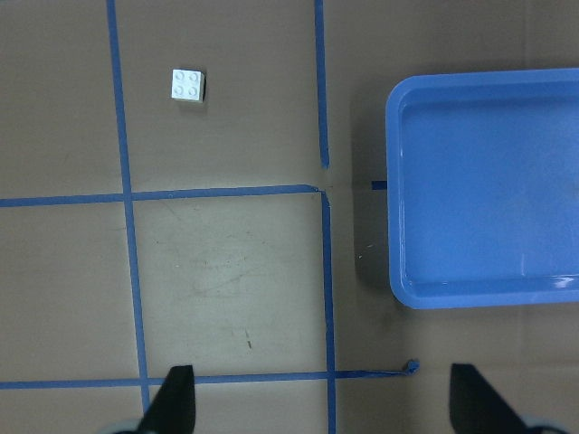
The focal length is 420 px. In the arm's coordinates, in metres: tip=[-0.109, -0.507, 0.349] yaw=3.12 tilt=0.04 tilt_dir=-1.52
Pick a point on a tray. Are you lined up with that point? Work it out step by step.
Tray: at (483, 146)
Spot straight below the gripper: (305, 242)
Gap right in the picture ≈ 0.214 m
Gap up in the picture ≈ 0.113 m
Picture right, in the arm's axes = (cos(yaw), sin(yaw)) = (cos(3.12), sin(3.12)) = (-1.000, 0.022)
Picture up, in the arm's axes = (-sin(yaw), cos(yaw)) = (-0.022, -1.000)
Move = gap right × picture right + gap up × picture up = 0.214 × (-1.000, 0.022) + 0.113 × (-0.022, -1.000) = (-0.216, -0.108) m
Target = tip + move = (-0.109, -0.507) + (-0.216, -0.108) = (-0.325, -0.615) m
Distance to move = √((-0.216)² + (-0.108)²) = 0.241 m
Lined up (within 0.02 m)? 0.241 ≥ 0.02, so no
